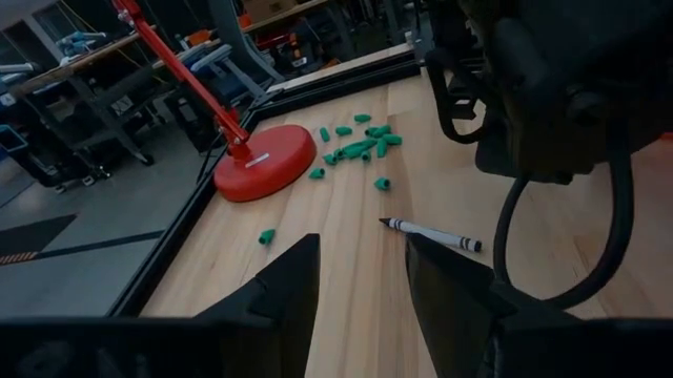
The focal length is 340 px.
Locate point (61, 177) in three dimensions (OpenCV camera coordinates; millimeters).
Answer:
(-2816, -145, 3423)

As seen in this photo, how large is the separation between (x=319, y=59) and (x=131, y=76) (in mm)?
2130

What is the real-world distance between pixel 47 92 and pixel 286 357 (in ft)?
13.691

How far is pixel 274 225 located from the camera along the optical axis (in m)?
0.376

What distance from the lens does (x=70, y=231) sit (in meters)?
2.646

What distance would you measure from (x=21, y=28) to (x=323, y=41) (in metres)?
3.949

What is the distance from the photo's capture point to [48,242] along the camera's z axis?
262.5 centimetres

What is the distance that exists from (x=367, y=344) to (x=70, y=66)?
3.630 m

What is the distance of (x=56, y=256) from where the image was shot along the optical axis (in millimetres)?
2386

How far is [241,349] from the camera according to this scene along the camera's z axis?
0.124ft

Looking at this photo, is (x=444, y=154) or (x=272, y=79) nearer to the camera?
(x=444, y=154)

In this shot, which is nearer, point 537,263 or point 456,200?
point 537,263

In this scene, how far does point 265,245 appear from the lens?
1.157ft

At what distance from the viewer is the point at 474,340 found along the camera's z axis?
6.7 cm

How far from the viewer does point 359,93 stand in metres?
0.580

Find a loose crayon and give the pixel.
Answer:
(431, 235)

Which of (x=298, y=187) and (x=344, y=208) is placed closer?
(x=344, y=208)

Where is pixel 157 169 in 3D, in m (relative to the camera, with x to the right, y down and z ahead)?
(-1.634, -0.204, 3.051)
